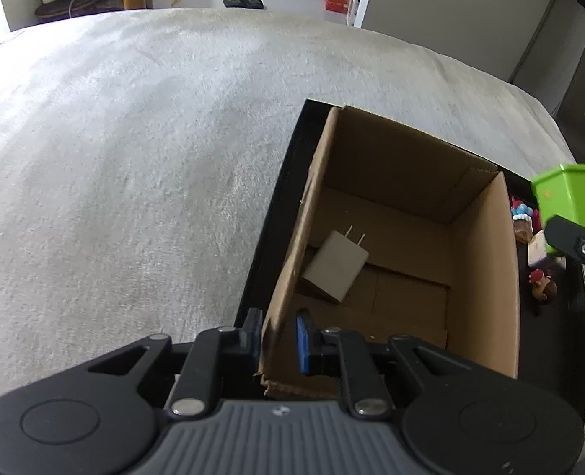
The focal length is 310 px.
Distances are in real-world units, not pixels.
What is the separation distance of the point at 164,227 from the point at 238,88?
0.229 metres

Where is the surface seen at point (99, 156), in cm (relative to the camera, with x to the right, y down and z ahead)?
(-21.5, -9.3, 29.4)

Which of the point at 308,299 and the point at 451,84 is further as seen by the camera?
the point at 451,84

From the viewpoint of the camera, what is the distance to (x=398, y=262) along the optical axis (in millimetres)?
263

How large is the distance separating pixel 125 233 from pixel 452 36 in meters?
1.692

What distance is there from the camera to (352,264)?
0.237 meters

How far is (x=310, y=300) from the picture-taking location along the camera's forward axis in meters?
0.233

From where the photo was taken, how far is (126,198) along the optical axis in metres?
0.272

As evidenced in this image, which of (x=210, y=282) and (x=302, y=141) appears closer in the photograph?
(x=210, y=282)

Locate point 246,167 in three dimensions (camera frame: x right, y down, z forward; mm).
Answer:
(-46, -71, 307)

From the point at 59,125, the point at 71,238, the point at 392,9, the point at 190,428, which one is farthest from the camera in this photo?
the point at 392,9

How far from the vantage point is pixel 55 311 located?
0.692 ft

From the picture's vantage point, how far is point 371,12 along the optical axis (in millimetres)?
1196

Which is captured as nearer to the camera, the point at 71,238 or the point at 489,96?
the point at 71,238

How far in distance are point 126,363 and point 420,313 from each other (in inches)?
9.15

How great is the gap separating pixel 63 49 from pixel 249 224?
618 millimetres

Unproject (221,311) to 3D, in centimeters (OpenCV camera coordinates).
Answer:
(-5.6, 5.8, 23.4)

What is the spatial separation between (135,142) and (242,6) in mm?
1838

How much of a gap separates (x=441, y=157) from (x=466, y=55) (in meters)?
1.590

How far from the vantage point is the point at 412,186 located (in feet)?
0.859

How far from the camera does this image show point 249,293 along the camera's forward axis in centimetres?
22.2

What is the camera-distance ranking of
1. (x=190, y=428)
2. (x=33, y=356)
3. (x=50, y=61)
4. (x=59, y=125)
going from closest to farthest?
(x=190, y=428) → (x=33, y=356) → (x=59, y=125) → (x=50, y=61)

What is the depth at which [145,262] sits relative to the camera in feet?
0.802
